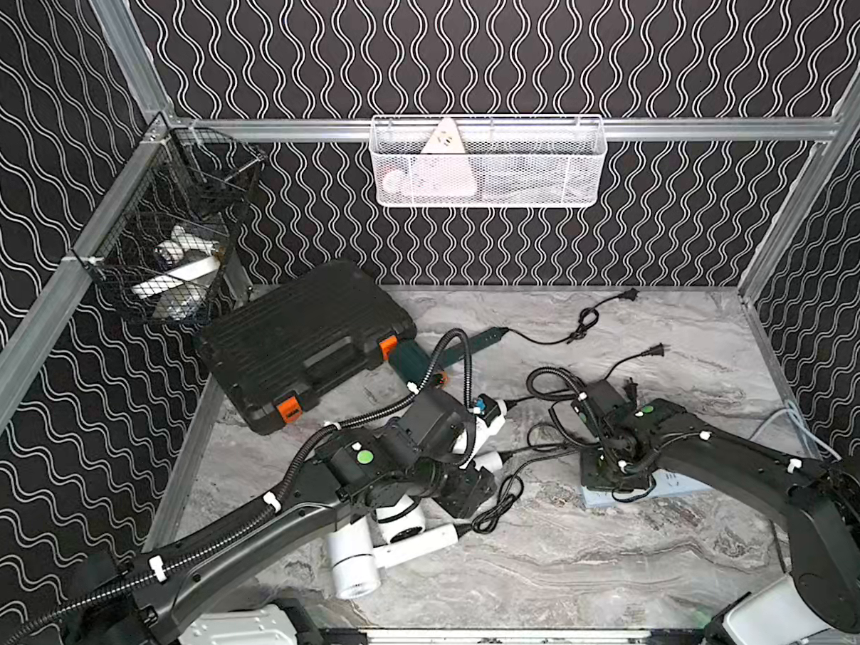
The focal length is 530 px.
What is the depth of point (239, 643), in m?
0.552
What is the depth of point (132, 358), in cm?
86.0
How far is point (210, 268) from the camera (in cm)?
78.4
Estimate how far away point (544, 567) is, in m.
0.847
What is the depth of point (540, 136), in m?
0.934
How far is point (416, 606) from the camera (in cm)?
81.2
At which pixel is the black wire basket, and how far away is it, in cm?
(161, 254), 85.4 cm
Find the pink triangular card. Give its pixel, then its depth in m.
(443, 168), 0.874 m
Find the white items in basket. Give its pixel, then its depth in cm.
(191, 263), 77.7 cm
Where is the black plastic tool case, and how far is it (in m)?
(275, 352), 1.024 m
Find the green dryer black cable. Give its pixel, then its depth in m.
(588, 317), 1.174 m
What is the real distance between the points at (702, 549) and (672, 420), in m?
0.360
